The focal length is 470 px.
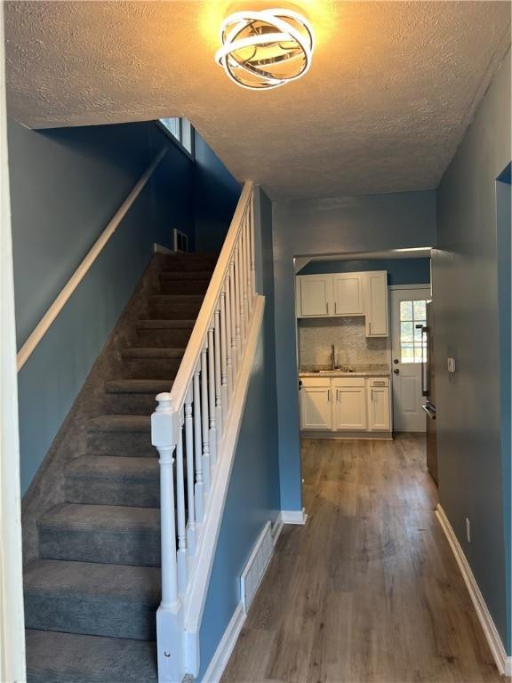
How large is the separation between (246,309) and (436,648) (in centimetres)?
204

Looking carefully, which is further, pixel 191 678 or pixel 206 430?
pixel 206 430

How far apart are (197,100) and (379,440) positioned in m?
5.47

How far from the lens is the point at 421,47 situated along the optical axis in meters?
1.70

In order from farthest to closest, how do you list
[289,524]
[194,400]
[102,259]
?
[289,524], [102,259], [194,400]

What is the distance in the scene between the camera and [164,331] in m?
3.64

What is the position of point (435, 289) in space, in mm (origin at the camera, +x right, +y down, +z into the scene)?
(1414, -410, 3680)

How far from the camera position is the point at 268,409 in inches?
135

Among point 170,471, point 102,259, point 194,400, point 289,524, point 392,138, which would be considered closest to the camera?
point 170,471

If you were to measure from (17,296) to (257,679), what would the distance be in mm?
2135

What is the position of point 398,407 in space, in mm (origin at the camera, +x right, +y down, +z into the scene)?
(2134, 990, 6973)

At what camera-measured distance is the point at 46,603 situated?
79.9 inches

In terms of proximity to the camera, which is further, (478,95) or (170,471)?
(478,95)

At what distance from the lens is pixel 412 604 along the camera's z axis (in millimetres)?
2590

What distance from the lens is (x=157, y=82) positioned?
1.91 metres

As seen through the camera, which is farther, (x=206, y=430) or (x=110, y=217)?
(x=110, y=217)

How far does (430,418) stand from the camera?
4.66m

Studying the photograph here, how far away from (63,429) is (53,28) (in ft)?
6.37

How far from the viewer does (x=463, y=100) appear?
83.5 inches

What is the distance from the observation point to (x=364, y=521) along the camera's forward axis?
12.3 feet

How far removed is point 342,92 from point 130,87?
0.91m

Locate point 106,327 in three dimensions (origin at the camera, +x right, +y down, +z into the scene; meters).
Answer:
(-1.05, -0.10, 3.25)

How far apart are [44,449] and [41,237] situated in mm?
1156
